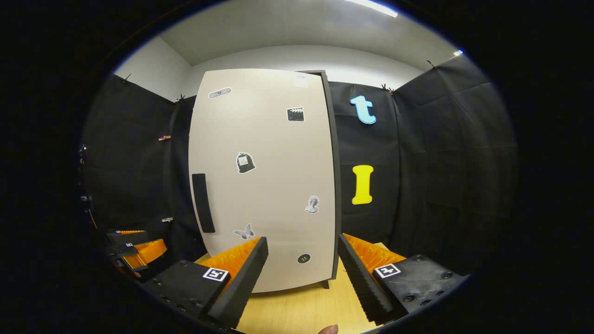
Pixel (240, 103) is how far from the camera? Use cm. I'd say 26.8 cm.
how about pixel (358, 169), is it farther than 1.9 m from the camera No.
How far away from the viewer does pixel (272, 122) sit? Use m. The camera is 0.292 m from pixel (272, 122).
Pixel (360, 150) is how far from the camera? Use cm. It's 85.7 cm away.
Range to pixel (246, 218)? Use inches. I'd estimate 10.6 in.
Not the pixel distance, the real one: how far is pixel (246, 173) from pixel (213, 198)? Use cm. roughly 8.8 cm
